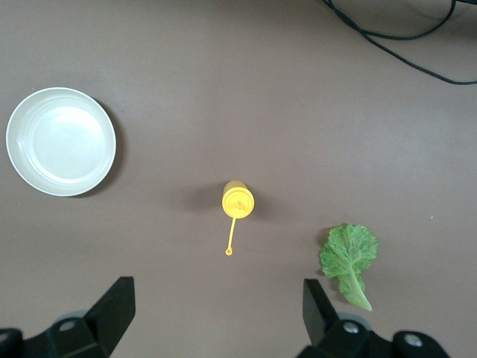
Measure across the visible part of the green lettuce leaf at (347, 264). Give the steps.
True size ≈ 14.3 cm
Edges: (344, 295), (352, 224)
Size in pixels = √((352 − 344)² + (295 − 224)²) = 71 px
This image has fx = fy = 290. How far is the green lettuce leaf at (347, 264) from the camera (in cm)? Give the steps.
Distance = focal length × true size ÷ size in pixels = 290 × 14.3 ÷ 71 = 58.4 cm
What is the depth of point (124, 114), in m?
0.552
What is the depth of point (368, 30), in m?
0.551
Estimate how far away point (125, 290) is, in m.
0.139
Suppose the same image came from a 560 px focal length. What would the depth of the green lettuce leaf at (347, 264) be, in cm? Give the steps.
Distance = focal length × true size ÷ size in pixels = 560 × 14.3 ÷ 71 = 112.8 cm
